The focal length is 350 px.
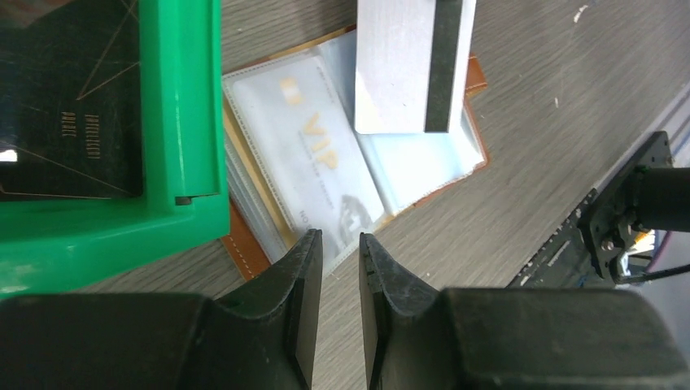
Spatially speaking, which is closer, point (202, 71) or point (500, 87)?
point (202, 71)

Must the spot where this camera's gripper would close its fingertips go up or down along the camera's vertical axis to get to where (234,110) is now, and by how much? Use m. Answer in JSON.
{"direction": "up", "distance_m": 0.051}

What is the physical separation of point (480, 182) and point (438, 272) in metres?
0.071

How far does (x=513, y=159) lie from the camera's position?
0.265 meters

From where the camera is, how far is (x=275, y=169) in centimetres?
14.4

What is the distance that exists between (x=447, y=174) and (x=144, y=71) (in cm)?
15.1

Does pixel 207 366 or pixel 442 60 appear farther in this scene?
pixel 442 60

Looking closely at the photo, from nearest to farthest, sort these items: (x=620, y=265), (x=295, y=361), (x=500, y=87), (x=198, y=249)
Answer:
1. (x=295, y=361)
2. (x=198, y=249)
3. (x=500, y=87)
4. (x=620, y=265)

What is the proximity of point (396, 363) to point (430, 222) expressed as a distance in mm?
170

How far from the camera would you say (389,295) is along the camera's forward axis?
0.258ft

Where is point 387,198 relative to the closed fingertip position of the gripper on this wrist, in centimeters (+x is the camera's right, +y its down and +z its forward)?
(2.5, -1.7, 3.4)

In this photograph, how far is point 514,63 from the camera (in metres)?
0.262

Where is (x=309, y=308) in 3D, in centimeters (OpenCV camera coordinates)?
(-1.0, 3.1, 9.8)

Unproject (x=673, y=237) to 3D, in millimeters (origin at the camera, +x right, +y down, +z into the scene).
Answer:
(377, 46, 399)

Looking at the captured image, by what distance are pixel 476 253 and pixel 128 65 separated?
0.226 m

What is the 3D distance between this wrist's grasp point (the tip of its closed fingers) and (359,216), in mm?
25

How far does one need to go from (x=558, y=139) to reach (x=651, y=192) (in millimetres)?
125

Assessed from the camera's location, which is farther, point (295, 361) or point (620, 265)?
point (620, 265)

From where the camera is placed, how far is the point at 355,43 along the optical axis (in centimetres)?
17.3

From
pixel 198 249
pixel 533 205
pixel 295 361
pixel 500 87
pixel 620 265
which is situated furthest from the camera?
pixel 620 265

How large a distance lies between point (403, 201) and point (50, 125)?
0.487 feet

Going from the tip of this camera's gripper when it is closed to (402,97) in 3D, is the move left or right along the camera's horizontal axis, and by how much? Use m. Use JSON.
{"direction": "right", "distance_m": 0.030}

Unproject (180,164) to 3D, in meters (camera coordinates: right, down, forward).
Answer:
(-0.049, -0.010, 0.105)

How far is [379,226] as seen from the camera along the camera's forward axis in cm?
18.4

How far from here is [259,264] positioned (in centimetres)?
15.7

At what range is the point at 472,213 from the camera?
0.795 ft

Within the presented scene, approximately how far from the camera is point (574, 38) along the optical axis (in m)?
0.306
